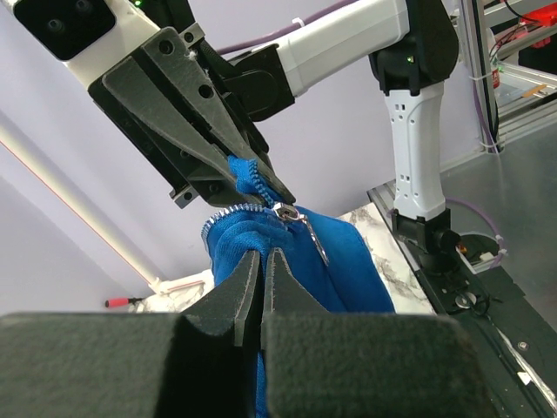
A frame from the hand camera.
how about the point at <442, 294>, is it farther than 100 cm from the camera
no
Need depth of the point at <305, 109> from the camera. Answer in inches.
Around 29.6 in.
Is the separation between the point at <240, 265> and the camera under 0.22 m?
yes
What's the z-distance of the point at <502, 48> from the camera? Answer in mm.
It's 1057 mm away.
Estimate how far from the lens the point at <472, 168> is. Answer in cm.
I'd say 77.9 cm.
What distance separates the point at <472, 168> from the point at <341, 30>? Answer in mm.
They're about 582 mm apart.
